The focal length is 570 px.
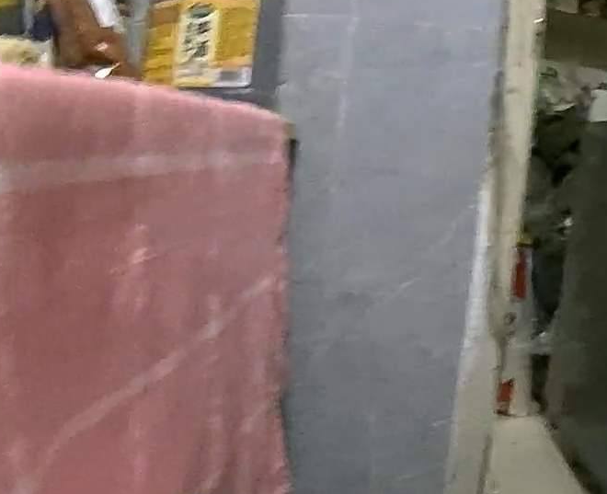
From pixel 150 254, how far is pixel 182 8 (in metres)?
0.345

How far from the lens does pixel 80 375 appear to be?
225 mm

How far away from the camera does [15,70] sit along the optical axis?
171 mm

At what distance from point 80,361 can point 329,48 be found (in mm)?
460

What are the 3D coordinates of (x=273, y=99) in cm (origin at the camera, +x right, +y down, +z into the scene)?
(-3.7, -15.7, 59.4)

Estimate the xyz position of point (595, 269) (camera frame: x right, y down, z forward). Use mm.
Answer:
(662, 39, 1168)

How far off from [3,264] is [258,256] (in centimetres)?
30.5

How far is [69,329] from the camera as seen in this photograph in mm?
216

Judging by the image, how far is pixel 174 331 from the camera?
31.9cm

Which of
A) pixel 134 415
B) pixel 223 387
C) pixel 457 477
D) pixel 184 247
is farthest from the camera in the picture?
pixel 457 477

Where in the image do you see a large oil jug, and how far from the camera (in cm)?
(219, 8), 51.7 cm

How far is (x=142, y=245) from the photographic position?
273 millimetres

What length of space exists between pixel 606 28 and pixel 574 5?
13.9 cm

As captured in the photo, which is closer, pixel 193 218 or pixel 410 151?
pixel 193 218

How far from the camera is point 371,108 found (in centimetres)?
58.9

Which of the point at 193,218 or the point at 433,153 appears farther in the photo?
the point at 433,153

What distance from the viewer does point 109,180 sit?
23.7 centimetres

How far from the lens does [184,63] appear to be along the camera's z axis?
53.1 centimetres
